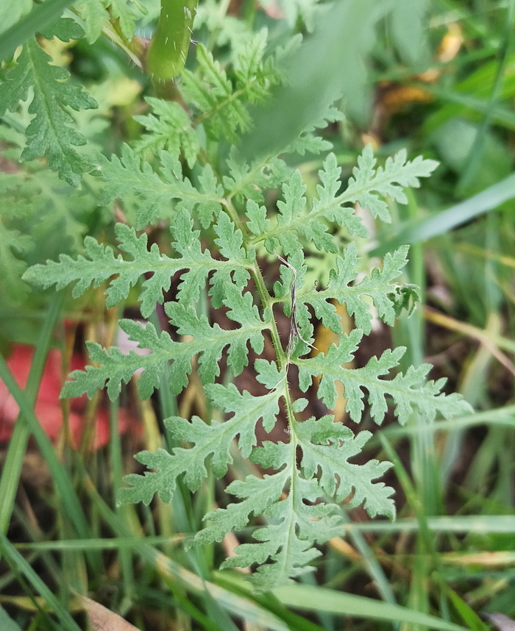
For this image, determine the depth of the blade of grass @ x=357, y=607. [inches] Answer: about 7.9 inches
